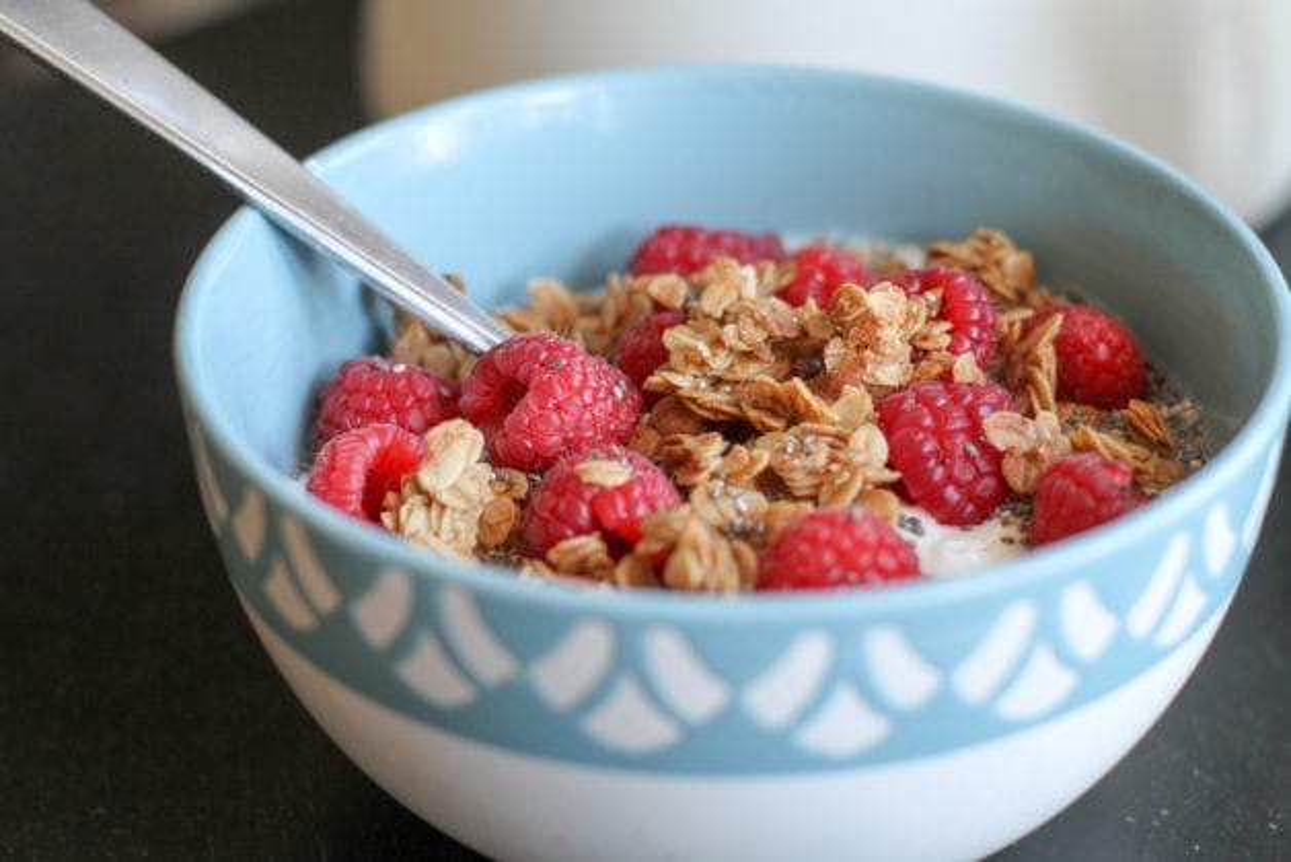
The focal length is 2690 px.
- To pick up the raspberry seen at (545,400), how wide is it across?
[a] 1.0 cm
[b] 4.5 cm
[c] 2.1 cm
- c
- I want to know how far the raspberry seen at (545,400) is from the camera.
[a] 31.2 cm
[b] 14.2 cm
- a
